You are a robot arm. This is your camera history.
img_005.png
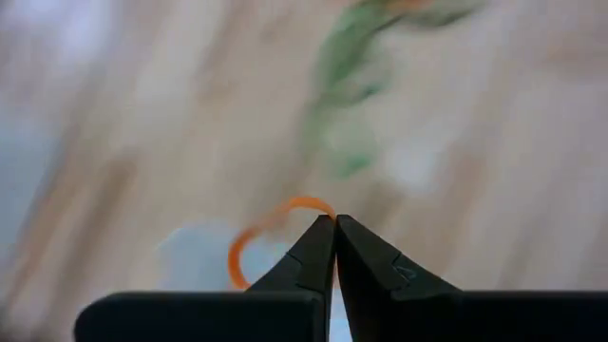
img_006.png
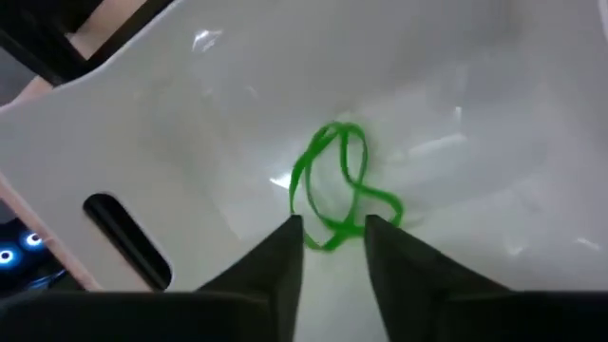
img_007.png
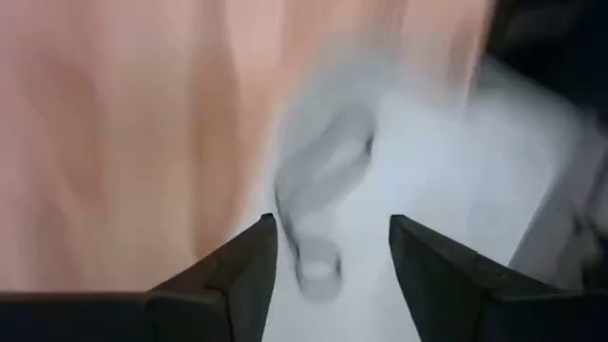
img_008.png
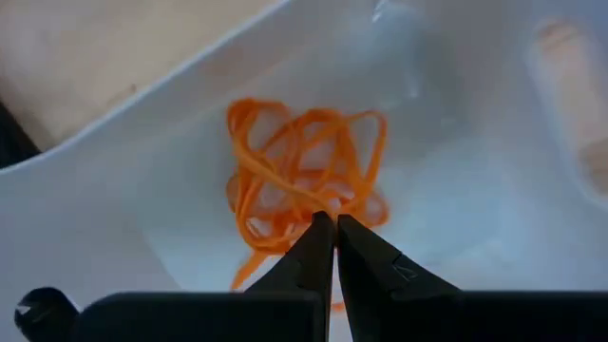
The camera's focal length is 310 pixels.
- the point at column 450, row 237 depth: 15.5 cm
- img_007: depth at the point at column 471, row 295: 6.1 cm
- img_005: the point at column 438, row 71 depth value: 25.4 cm
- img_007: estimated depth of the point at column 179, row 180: 19.0 cm
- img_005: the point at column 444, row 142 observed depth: 25.4 cm
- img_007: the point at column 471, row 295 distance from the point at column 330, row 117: 15.5 cm
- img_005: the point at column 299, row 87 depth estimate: 26.7 cm
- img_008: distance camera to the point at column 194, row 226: 17.1 cm
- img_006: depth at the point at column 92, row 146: 14.2 cm
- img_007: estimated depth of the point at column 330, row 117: 20.3 cm
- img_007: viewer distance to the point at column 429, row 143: 23.0 cm
